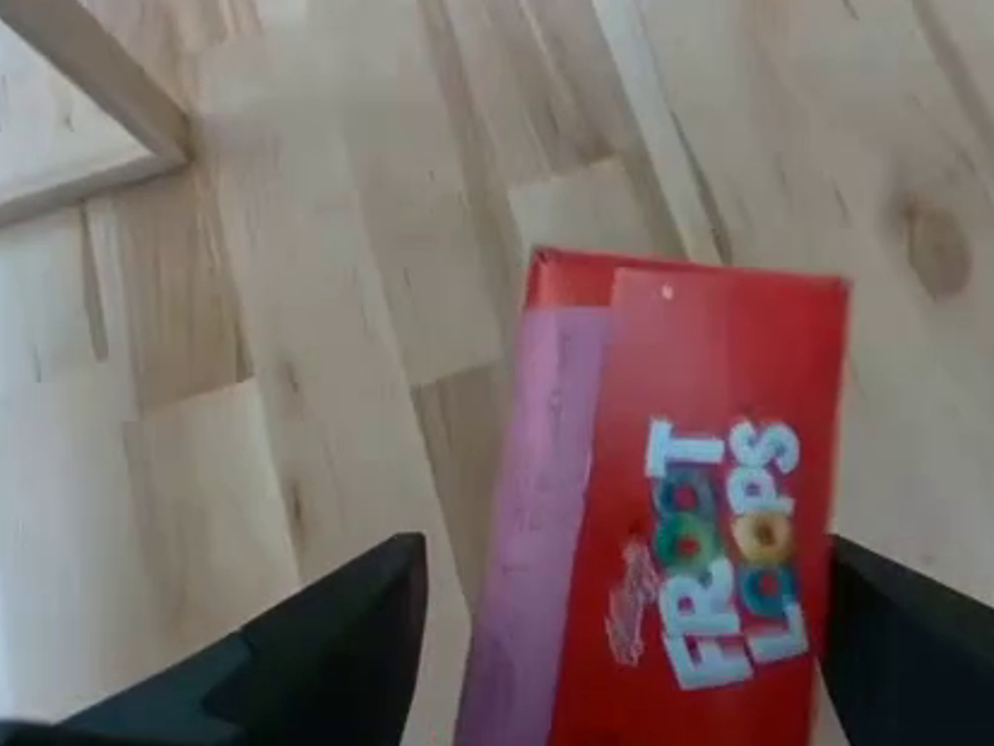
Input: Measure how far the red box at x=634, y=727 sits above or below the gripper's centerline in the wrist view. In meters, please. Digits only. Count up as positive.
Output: -0.004
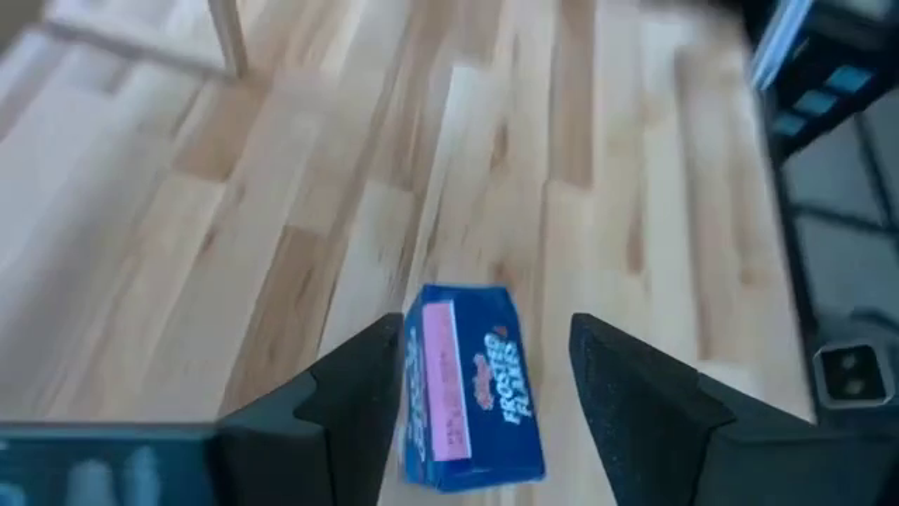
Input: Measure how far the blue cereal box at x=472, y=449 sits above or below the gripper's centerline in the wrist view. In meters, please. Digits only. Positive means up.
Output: -0.058
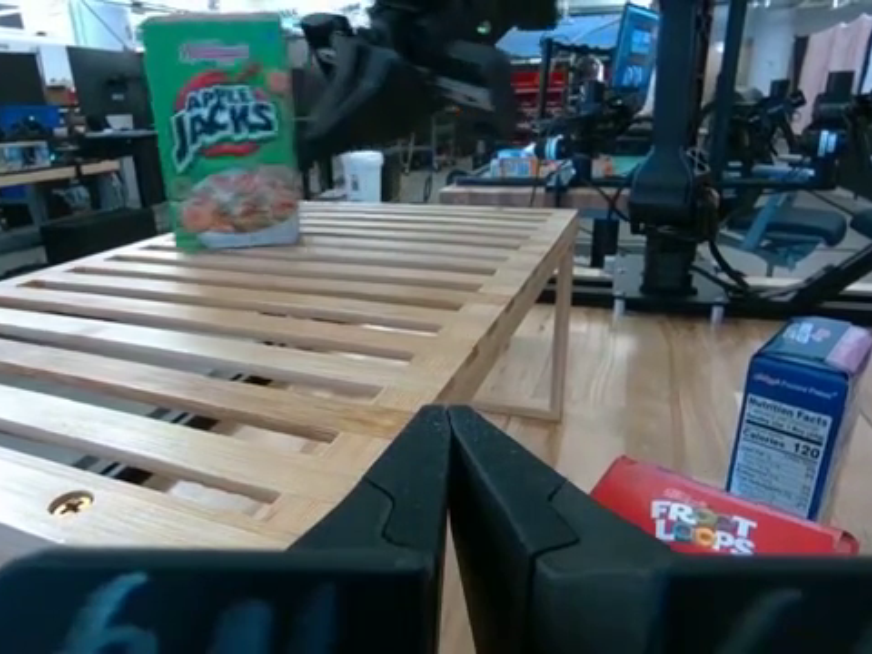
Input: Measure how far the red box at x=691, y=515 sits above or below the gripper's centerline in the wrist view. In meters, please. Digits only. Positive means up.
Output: -0.059
